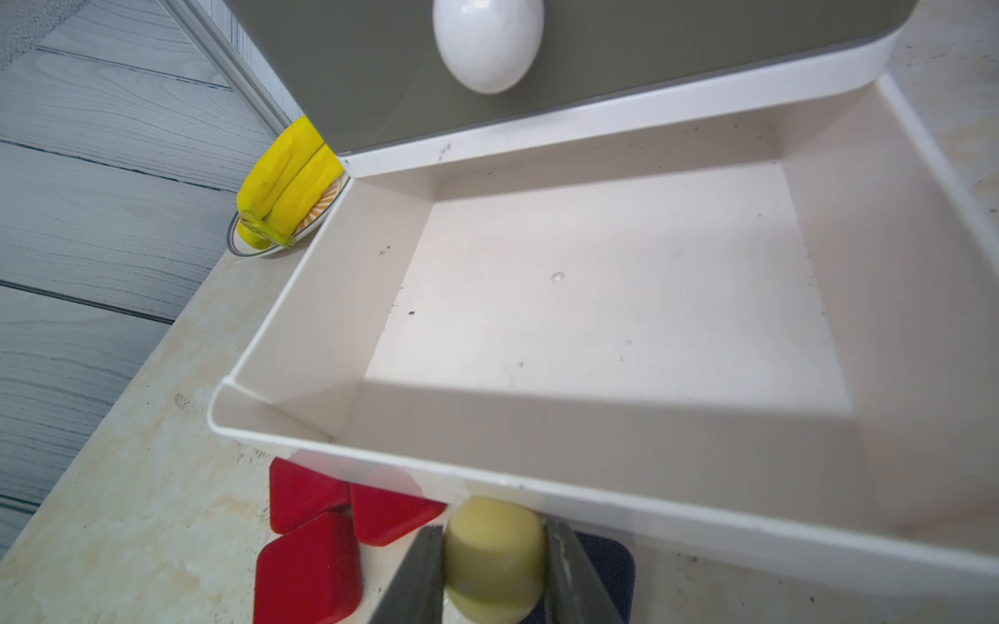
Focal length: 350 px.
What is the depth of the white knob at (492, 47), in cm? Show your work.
Physical size ~ 2.5 cm
Opposite edges: (437, 47), (538, 47)
Apparent size = 538 - 437 = 101 px
Distance from the camera = focal length * physical size / apparent size = 350 * 2.5 / 101 = 8.7 cm
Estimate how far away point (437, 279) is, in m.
0.170
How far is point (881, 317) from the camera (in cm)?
8.7
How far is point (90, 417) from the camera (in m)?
0.417
